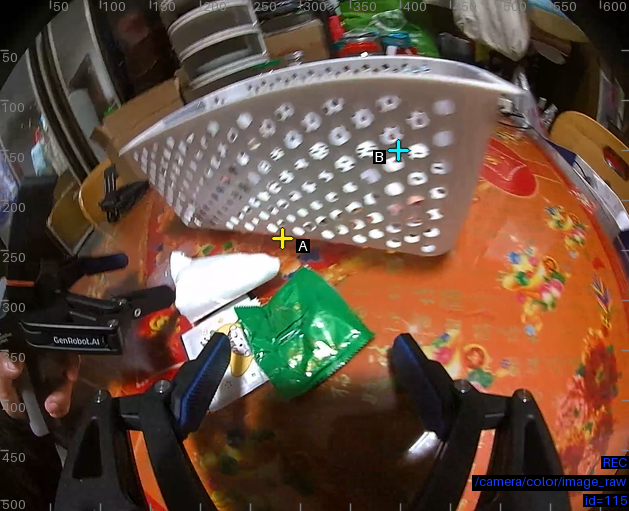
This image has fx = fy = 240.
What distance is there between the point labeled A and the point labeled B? They're about 134 mm apart.
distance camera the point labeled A Close to 208 mm.
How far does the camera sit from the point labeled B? Roughly 93 mm from the viewpoint.
